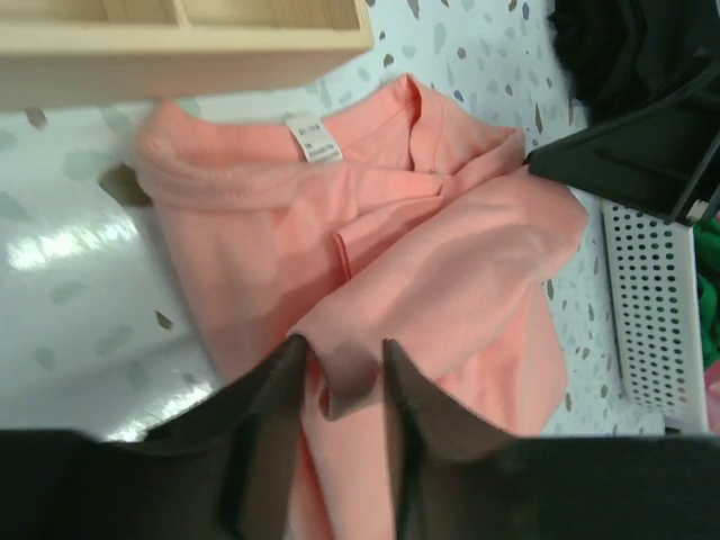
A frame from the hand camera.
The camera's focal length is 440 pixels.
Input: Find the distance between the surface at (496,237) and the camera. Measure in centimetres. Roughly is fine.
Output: approximately 23 cm
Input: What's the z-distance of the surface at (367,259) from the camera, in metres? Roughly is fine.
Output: approximately 0.22 m
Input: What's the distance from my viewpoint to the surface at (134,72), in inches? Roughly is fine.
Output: approximately 5 in
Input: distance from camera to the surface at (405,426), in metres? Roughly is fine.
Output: approximately 0.08 m
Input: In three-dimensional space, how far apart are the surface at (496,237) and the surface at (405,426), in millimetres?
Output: approximately 166 mm
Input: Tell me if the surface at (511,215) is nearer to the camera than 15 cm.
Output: no
